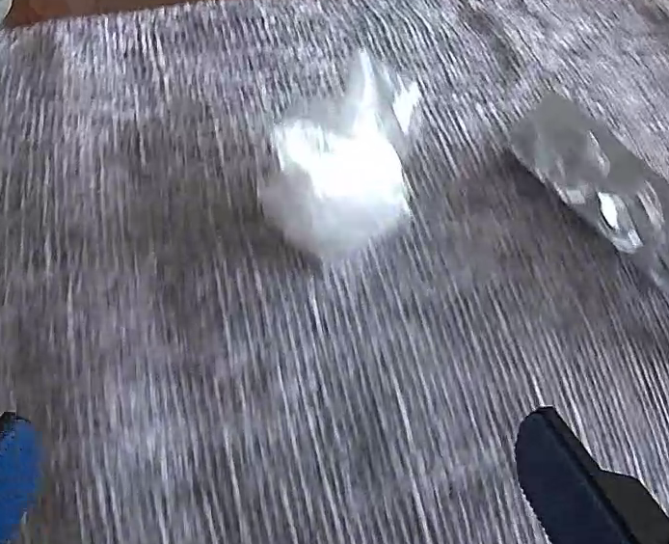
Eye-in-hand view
Between pixel (56, 42) and pixel (166, 490), the greater distance from the camera belongs to pixel (56, 42).
The camera sees pixel (23, 160) at a depth of 0.167 m.
Relative to the camera, pixel (387, 440) sits at a depth of 0.148 m.
Seen from the camera, pixel (290, 392) lies at a depth of 0.149 m.
The range from the camera to pixel (606, 324) is 0.174 m.
